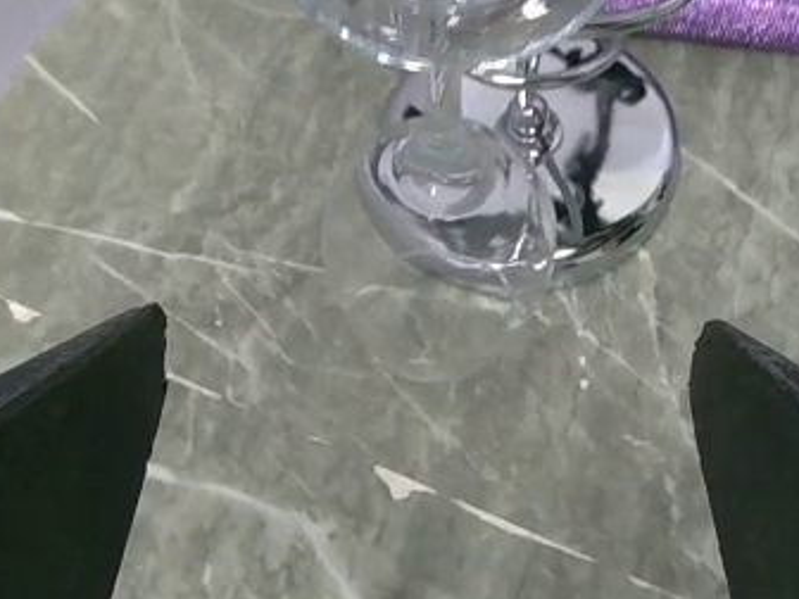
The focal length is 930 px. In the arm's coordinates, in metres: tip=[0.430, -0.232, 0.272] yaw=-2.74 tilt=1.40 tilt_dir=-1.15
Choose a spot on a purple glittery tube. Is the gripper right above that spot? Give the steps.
Purple glittery tube: pixel (781, 10)
Going straight down, the gripper lands at: (486, 589)
Offset right in the picture ≈ 0.148 m
Offset up in the picture ≈ 0.269 m
Picture right, in the arm's axes = (cos(yaw), sin(yaw)) = (cos(-2.74), sin(-2.74)) = (-0.920, -0.391)
Picture up, in the arm's axes = (-sin(yaw), cos(yaw)) = (0.391, -0.920)
Move = offset right × picture right + offset up × picture up = 0.148 × (-0.920, -0.391) + 0.269 × (0.391, -0.920) = (-0.031, -0.305) m
Goal = tip + move = (0.430, -0.232) + (-0.031, -0.305) = (0.399, -0.537) m
Distance to move = √((-0.031)² + (-0.305)²) = 0.307 m
Lined up (within 0.02 m)? 0.307 ≥ 0.02, so no
